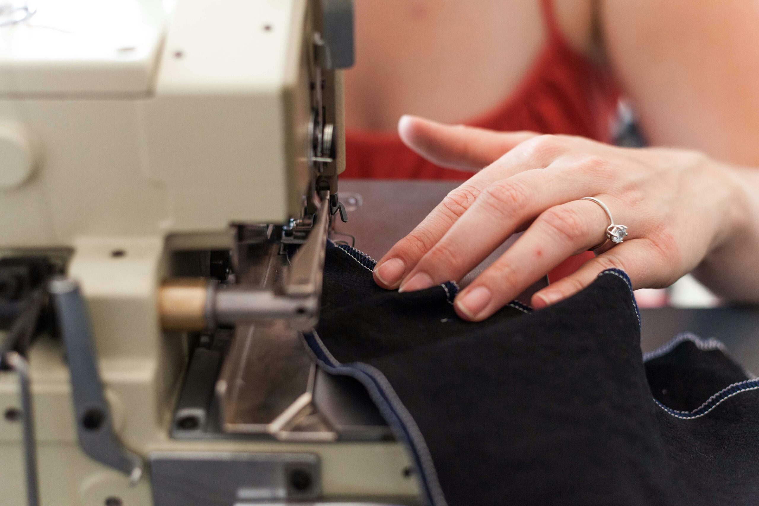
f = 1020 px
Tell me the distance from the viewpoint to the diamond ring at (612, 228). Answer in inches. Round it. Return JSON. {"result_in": 17}
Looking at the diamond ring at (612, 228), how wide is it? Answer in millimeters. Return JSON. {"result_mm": 17}
